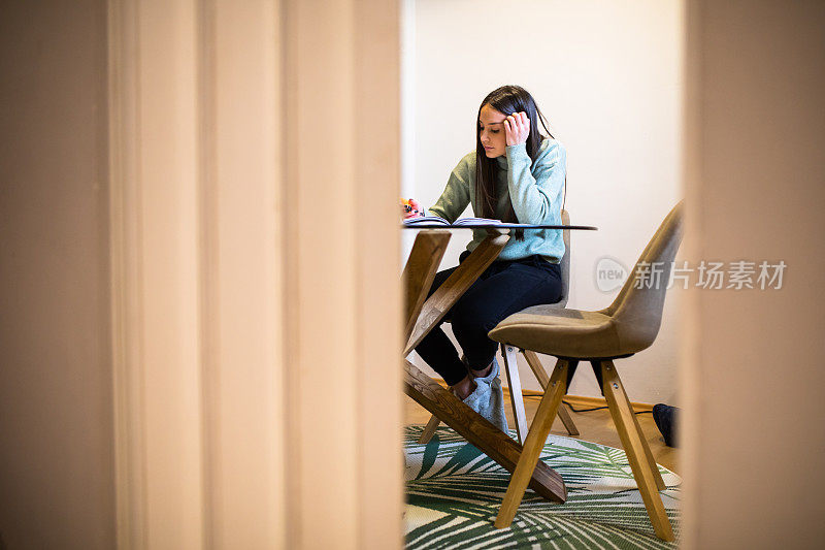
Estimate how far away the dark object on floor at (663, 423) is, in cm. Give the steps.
Edge pixels: (669, 405), (667, 446)
Physical size ≈ 13.6 cm
Apparent size = √((669 − 667)² + (446 − 405)²) = 41 px
Focal length ≈ 630 px
Depth = focal length × physical size / apparent size = 630 × 13.6 / 41 = 209.0 cm
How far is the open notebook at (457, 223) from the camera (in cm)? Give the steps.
Edge pixels: (403, 223), (508, 224)
Physical size ≈ 25.4 cm
Apparent size = √((508 − 403)² + (224 − 223)²) = 105 px
Depth = focal length × physical size / apparent size = 630 × 25.4 / 105 = 152.4 cm
